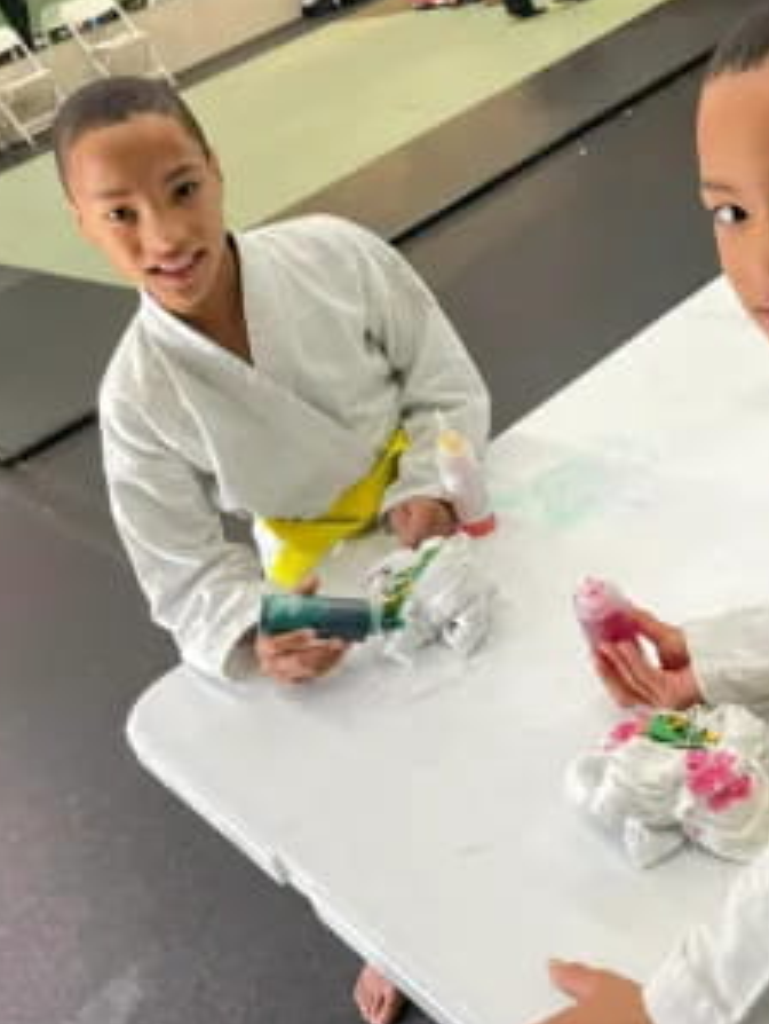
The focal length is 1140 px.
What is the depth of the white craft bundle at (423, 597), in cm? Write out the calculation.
Edge pixels: (457, 534), (457, 655)
Physical size ≈ 10.7 cm
Size in pixels = 655 - 534 = 121 px
Depth = focal length · physical size / size in pixels = 1140 · 10.7 / 121 = 100.8 cm
